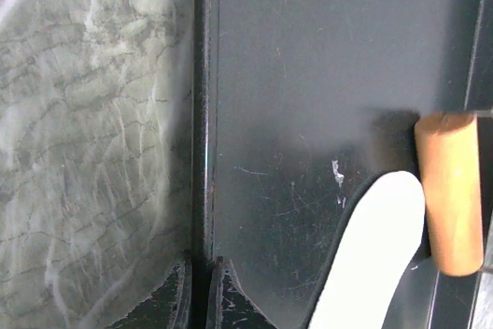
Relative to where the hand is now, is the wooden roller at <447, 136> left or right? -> Hmm, right.
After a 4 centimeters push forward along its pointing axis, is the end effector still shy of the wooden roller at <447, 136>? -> yes
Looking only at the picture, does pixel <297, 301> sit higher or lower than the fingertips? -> In the picture, pixel <297, 301> appears lower than the fingertips.
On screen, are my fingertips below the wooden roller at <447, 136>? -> Yes.
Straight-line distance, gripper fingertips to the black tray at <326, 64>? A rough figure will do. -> Estimated at 10 centimeters.
